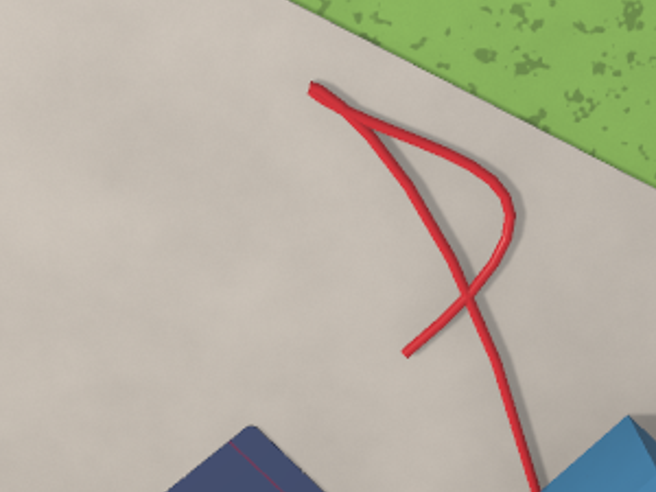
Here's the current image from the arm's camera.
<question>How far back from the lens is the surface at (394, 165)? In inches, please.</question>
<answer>The surface at (394, 165) sits 11.6 in from the camera.</answer>
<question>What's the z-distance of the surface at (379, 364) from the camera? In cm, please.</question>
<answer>The surface at (379, 364) has a depth from the camera of 32.4 cm.</answer>
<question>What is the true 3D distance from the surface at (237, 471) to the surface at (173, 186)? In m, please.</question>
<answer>The distance separating the surface at (237, 471) and the surface at (173, 186) is roughly 0.112 m.</answer>
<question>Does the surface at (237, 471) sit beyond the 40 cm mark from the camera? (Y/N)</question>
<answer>N.</answer>
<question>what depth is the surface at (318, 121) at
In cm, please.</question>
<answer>From where the picture was taken, the surface at (318, 121) is about 29.6 cm away.</answer>
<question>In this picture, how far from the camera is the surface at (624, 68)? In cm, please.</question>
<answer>From the viewpoint of this photo, the surface at (624, 68) is 28.6 cm away.</answer>
